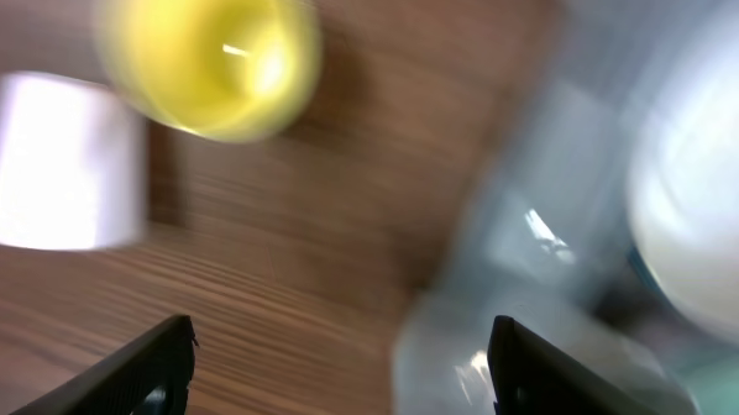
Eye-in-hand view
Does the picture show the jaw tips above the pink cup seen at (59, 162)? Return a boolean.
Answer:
False.
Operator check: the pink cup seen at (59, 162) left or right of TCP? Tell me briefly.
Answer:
The answer is left.
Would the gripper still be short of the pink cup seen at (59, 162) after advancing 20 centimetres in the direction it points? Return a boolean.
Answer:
False
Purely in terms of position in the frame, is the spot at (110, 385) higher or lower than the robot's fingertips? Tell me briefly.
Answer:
The spot at (110, 385) is lower in the frame.
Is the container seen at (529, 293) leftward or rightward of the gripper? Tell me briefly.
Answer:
For the container seen at (529, 293), it's right.
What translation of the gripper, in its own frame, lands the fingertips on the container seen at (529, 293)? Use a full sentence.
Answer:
Move the gripper 13.3 centimetres to the right, 11.9 centimetres down and 15.6 centimetres forward.
